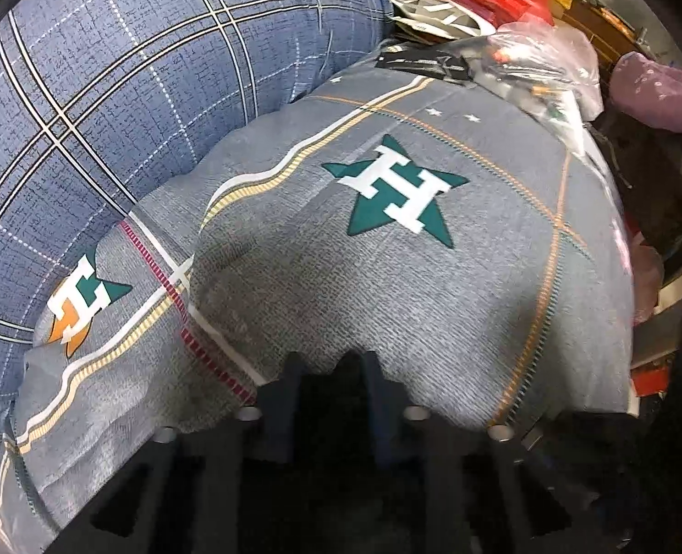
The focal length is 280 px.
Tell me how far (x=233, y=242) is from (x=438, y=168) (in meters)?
0.140

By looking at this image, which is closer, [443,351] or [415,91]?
[443,351]

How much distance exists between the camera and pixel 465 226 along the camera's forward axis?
0.500 feet

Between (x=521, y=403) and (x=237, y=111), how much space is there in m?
0.318

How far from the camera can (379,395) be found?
0.298 feet

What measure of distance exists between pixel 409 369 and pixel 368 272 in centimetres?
4.9

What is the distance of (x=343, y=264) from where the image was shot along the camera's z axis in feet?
0.448

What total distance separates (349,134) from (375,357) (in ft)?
0.520

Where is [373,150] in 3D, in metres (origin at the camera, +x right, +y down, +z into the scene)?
(0.022, -0.087, 0.180)

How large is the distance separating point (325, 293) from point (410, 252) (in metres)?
0.049

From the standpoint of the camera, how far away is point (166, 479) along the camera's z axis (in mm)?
47

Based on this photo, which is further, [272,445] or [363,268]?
[363,268]

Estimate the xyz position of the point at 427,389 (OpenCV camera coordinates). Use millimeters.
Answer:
(37, 47, 109)

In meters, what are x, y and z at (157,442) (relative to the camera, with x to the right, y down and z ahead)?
(-0.055, 0.049, 0.060)

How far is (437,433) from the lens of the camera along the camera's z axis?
72 mm

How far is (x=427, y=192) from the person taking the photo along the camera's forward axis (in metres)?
0.163

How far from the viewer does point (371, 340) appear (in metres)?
0.121

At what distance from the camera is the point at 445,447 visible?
0.215 feet

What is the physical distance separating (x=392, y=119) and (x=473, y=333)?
0.178 metres

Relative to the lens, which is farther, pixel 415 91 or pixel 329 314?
pixel 415 91

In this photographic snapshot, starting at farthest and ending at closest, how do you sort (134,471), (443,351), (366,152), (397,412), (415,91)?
(415,91) → (366,152) → (443,351) → (397,412) → (134,471)

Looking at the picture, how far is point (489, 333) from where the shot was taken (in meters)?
0.121

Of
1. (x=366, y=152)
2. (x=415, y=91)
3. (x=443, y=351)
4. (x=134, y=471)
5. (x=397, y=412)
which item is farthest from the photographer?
(x=415, y=91)
